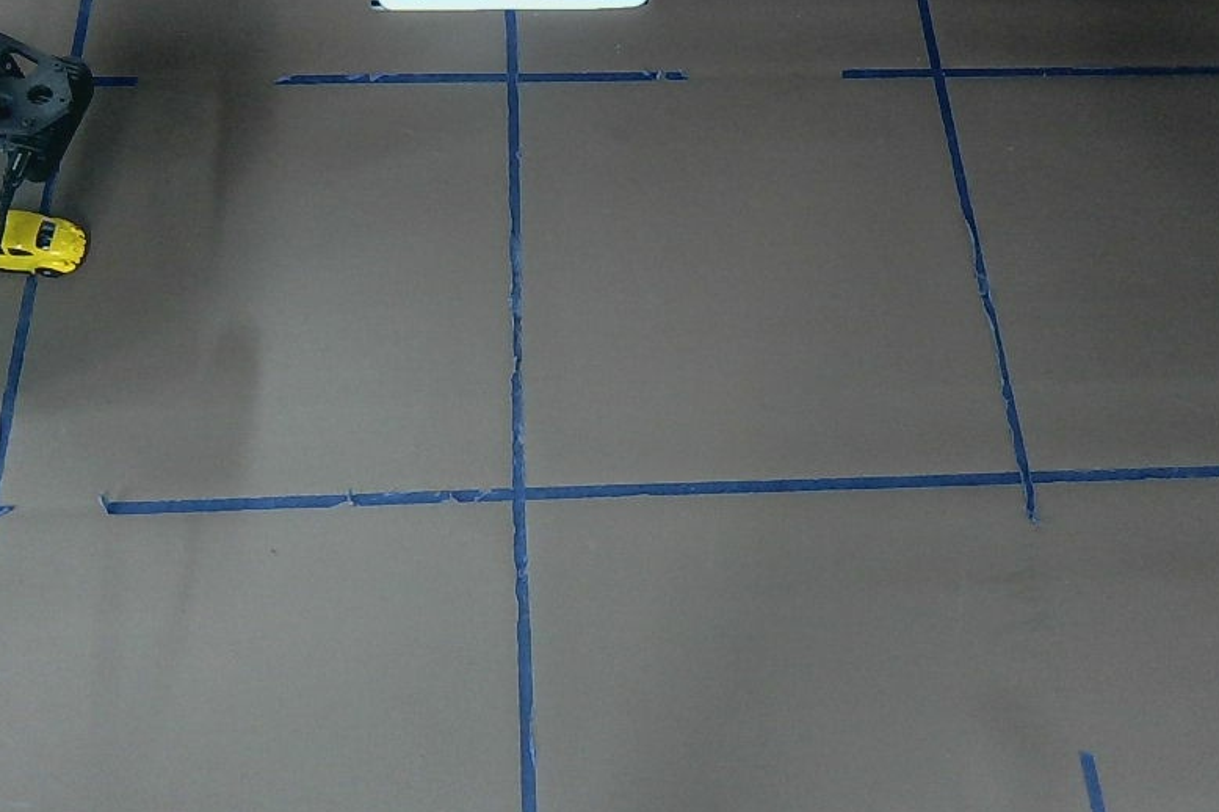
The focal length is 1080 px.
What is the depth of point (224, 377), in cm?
86.2
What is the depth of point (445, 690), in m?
0.774
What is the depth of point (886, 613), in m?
0.810
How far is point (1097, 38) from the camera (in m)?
1.051
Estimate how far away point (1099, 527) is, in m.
0.845
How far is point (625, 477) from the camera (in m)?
0.845
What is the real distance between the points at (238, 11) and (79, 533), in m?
0.502
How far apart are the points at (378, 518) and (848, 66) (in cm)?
60.0
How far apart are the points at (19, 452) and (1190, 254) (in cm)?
98.8
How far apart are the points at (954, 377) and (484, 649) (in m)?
0.437
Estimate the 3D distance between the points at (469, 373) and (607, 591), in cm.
20.9
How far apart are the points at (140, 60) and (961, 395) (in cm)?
77.8
